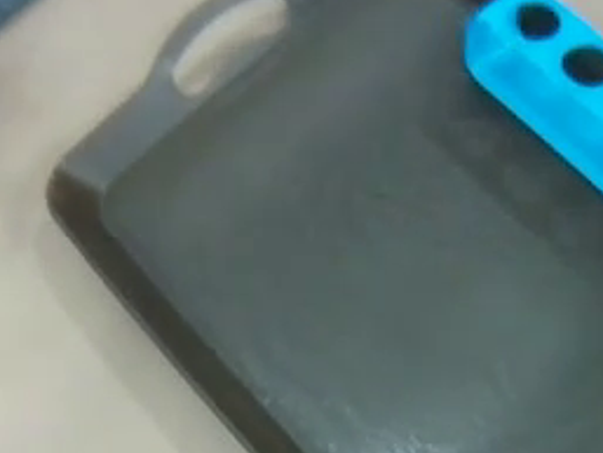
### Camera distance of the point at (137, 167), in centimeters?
50.4

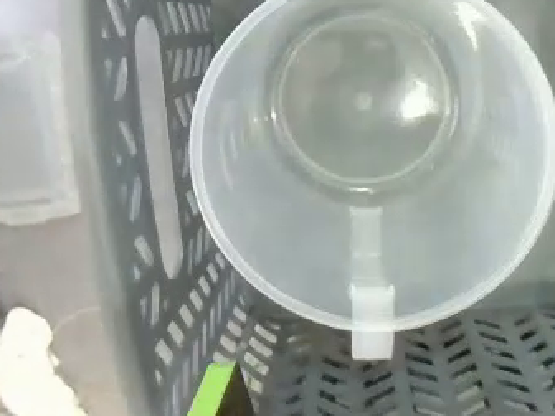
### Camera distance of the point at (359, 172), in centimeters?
26.5

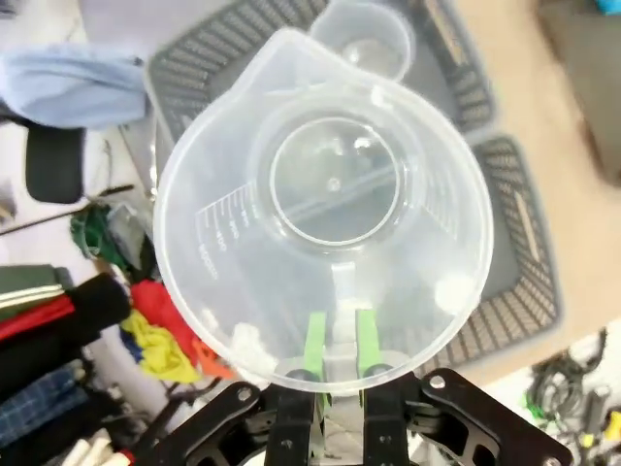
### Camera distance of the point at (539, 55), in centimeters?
34.1

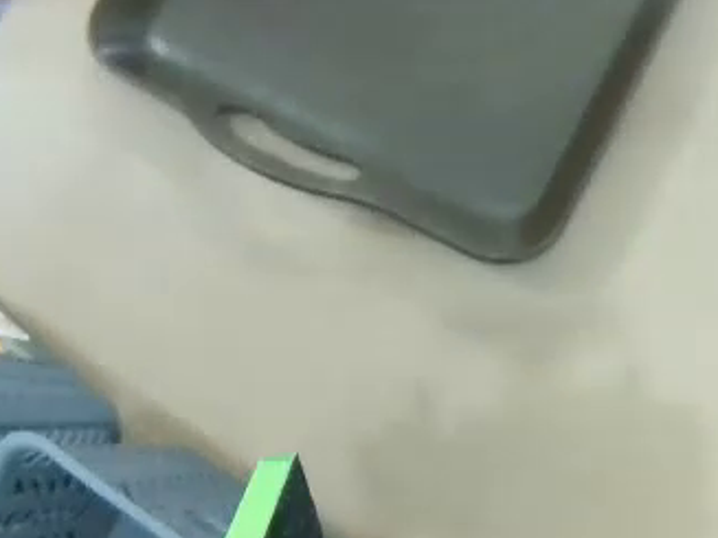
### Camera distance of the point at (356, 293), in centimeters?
40.0

